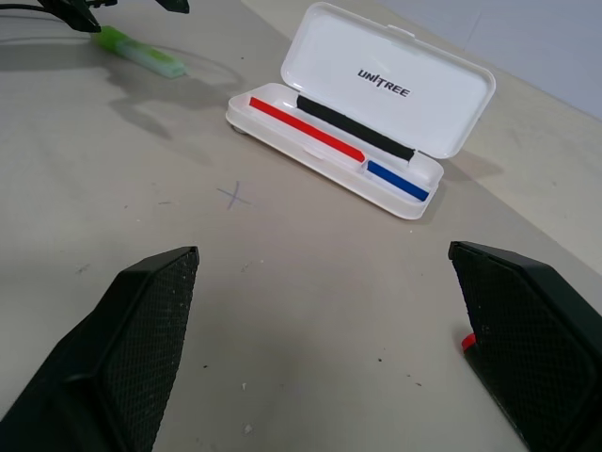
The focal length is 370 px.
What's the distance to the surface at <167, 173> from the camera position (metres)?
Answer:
0.278 metres.
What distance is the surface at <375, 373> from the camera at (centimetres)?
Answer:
19.3 centimetres.
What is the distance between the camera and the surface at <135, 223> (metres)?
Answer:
0.237 metres.
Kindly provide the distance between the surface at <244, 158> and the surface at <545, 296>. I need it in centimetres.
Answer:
26.9 centimetres.
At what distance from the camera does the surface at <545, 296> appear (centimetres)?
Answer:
6.6 centimetres.
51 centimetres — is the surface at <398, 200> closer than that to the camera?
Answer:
Yes.
